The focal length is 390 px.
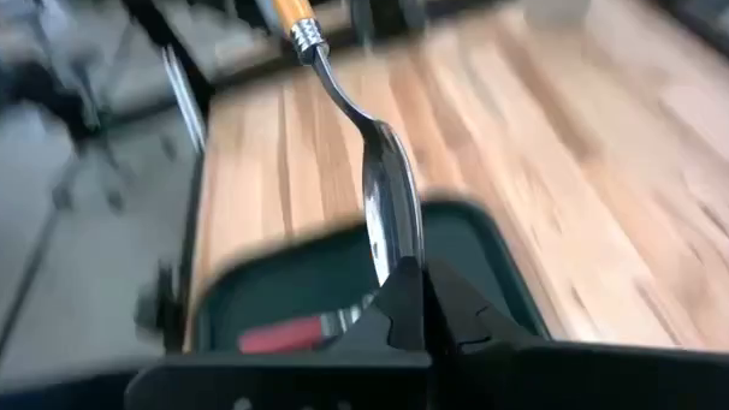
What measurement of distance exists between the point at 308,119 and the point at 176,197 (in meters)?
1.553

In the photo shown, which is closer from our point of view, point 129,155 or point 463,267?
point 463,267

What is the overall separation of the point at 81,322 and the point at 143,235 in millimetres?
437

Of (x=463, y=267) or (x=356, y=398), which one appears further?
(x=463, y=267)

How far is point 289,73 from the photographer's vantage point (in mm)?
743

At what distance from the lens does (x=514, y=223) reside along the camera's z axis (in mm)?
435

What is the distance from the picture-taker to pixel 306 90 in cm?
69.7

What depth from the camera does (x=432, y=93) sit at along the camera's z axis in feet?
1.974

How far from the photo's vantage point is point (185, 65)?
2.360ft

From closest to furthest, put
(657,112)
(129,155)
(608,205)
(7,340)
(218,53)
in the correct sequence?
(608,205)
(657,112)
(218,53)
(7,340)
(129,155)

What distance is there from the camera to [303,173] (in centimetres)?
57.3

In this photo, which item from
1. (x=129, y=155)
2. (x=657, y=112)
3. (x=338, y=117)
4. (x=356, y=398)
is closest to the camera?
(x=356, y=398)

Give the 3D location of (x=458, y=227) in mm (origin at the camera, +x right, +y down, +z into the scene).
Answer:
(108, 26, 446)

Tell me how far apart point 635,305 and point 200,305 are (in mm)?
455

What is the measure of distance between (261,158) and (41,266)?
198.4cm

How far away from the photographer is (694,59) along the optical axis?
49.7 cm

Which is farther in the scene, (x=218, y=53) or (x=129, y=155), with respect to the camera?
(x=129, y=155)

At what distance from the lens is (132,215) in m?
1.963

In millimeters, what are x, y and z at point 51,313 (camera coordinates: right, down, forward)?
(-1383, 478, 1731)

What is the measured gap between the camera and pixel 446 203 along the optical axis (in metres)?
0.458

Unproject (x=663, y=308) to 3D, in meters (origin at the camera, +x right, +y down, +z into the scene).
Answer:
(0.270, 0.094, 0.345)

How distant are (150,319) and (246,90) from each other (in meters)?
0.467

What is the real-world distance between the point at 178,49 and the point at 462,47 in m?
0.497
